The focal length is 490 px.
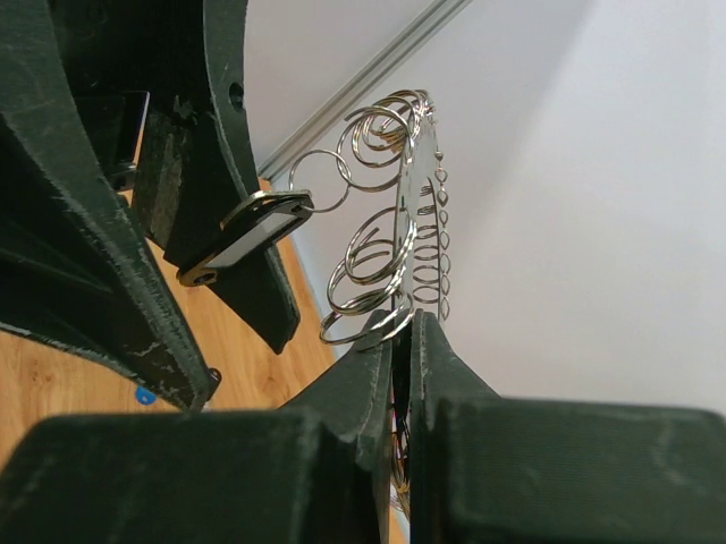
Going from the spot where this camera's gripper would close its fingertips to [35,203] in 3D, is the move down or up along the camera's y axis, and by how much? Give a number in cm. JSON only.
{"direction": "up", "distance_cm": 3.3}

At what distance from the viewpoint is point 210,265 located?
6.61 inches

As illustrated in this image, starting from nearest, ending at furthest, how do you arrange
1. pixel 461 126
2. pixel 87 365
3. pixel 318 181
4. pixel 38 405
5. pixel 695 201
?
pixel 38 405
pixel 87 365
pixel 695 201
pixel 461 126
pixel 318 181

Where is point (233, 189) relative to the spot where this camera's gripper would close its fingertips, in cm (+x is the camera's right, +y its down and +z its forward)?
(-4.6, -4.3, 0.6)

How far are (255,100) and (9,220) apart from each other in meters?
0.792

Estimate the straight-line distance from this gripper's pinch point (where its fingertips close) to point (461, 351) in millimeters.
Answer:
592

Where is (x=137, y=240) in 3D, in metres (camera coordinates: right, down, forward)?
(-0.054, -0.008, 0.121)

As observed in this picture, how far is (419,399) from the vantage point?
83 millimetres

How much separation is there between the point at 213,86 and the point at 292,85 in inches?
30.16

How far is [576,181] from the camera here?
25.89 inches

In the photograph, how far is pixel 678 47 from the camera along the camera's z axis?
1.991ft

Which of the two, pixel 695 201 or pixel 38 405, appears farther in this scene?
pixel 695 201

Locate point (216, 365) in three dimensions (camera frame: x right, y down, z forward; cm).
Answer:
(-17.9, 11.5, 61.6)

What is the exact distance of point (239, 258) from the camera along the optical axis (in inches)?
6.46

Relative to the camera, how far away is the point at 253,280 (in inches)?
6.50

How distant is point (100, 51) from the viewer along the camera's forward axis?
14.0 centimetres

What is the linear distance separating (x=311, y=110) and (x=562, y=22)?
45.7 centimetres

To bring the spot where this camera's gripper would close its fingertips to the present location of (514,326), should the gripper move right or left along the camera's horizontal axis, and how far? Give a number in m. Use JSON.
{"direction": "right", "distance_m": 0.209}

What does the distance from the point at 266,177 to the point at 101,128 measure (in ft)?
2.859

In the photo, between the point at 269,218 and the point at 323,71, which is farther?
the point at 323,71

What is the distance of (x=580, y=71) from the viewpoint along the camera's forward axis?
0.680 metres

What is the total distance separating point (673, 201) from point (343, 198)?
0.511m

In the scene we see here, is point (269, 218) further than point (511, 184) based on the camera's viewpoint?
No

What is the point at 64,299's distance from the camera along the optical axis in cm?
13.3

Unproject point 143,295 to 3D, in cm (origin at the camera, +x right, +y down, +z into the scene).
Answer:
(-5.2, 0.6, 12.1)

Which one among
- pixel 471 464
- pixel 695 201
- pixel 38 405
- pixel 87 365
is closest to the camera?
pixel 471 464
